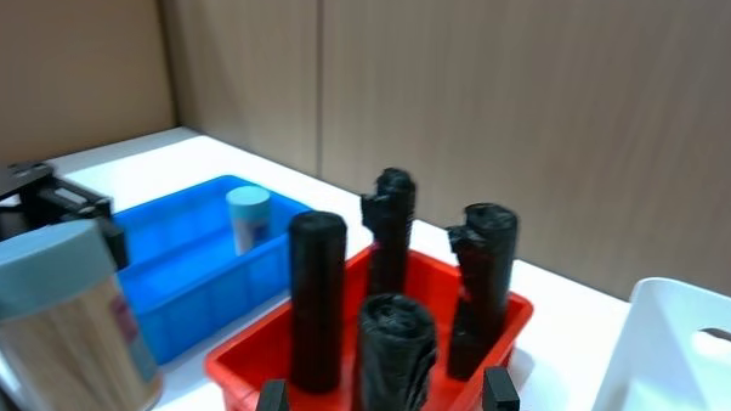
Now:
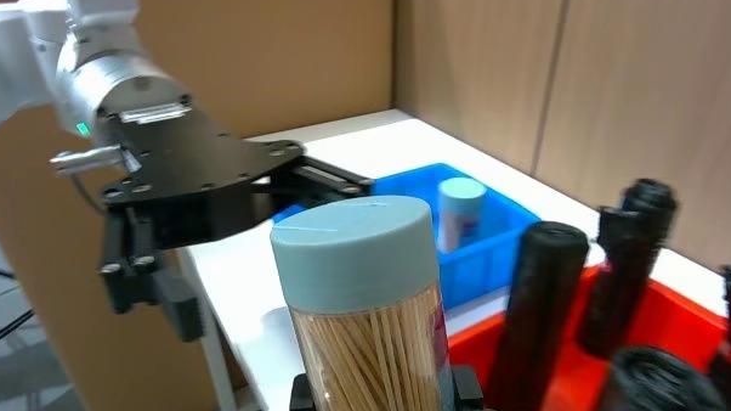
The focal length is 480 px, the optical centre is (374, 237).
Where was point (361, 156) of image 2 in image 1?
[148, 176]
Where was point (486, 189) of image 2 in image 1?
[270, 193]
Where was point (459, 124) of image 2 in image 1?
[247, 137]
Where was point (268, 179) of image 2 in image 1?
[18, 201]
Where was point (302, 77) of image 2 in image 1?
[68, 99]
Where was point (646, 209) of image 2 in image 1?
[393, 192]
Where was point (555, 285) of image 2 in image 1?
[324, 263]
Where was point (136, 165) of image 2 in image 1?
out of view
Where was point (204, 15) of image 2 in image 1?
out of view
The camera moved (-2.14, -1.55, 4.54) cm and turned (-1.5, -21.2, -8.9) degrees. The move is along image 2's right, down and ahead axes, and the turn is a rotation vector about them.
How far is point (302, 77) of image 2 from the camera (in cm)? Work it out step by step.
Match in image 1: (68, 99)
Lens distortion: small
Without the rotation = (68, 99) rotated by (1.5, 21.2, 8.9) degrees = (297, 77)
Parallax in x = 297 - 302 = -5 px, too small to triangulate
Estimated depth ≈ 85.3 cm
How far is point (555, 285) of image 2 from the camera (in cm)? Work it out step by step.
Match in image 1: (324, 263)
Lens distortion: small
Without the rotation = (324, 263) rotated by (1.5, 21.2, 8.9) degrees = (502, 257)
Parallax in x = 502 - 555 = -53 px
Pixels from centre = 502 - 374 = 128 px
Depth = (focal length · move right - pixels from centre · move ahead) / parallax = (480 · (-2.14) - 128 · 4.54) / (-53) = (-1027.2 - 581.12) / (-53) = -1608.32 / (-53) = 30.3 cm
